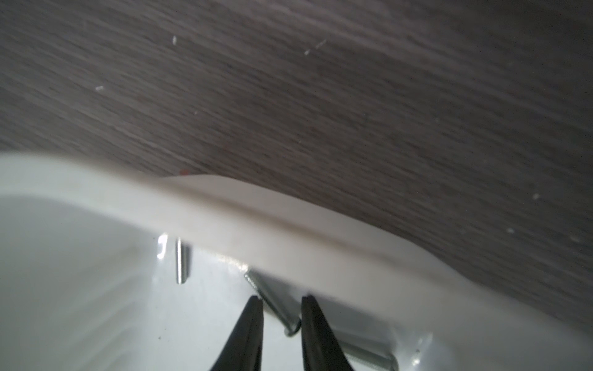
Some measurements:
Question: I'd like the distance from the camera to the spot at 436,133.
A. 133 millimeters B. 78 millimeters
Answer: B

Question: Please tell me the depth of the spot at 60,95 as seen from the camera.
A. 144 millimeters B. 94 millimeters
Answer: B

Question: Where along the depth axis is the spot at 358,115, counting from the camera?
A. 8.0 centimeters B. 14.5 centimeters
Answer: A

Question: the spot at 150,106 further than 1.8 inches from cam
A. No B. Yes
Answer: B

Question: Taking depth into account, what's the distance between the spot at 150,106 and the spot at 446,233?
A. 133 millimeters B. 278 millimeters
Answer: A

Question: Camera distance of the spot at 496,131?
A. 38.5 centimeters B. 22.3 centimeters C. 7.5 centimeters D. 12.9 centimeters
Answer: C

